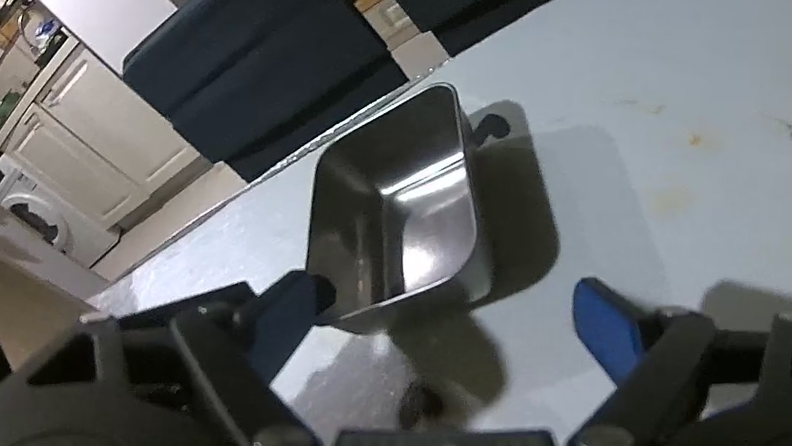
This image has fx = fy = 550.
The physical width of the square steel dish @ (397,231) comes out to 9.3 centimetres.
